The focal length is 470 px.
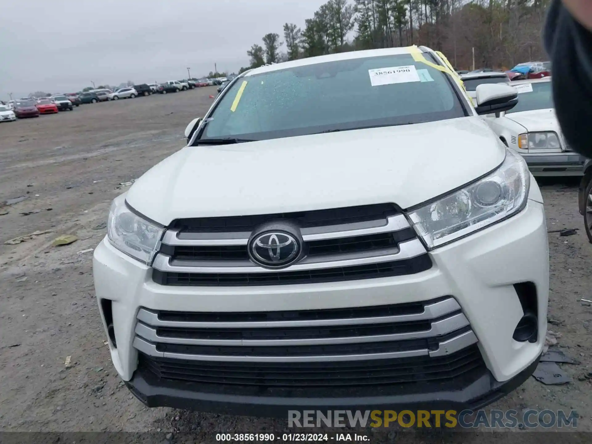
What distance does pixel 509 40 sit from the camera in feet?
153

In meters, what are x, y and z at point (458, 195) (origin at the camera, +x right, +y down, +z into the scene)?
(0.64, -0.11, 1.84)

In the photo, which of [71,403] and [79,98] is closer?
[71,403]

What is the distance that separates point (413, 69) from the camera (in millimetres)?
3184

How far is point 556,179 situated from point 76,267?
623 cm

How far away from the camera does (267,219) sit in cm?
182

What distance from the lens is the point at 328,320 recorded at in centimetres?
175

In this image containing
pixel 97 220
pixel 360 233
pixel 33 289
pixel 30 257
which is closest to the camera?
pixel 360 233

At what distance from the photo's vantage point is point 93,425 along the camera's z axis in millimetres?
2461

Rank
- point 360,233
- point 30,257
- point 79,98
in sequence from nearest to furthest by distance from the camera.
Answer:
point 360,233 < point 30,257 < point 79,98

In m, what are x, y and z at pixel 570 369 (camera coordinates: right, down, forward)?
(1.50, 0.81, 2.56)

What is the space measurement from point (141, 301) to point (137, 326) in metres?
0.12

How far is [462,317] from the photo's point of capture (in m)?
1.70

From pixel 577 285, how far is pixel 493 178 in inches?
83.9

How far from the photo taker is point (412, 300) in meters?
1.67

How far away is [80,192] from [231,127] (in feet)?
20.9

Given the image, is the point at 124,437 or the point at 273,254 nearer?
the point at 273,254

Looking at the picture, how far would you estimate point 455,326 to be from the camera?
1.70 metres

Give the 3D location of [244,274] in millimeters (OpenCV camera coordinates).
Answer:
(-201, 204, 1815)

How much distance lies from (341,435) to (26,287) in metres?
3.55

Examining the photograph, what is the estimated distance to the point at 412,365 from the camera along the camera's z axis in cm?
177

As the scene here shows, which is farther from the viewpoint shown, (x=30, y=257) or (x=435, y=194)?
(x=30, y=257)

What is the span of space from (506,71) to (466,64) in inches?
932
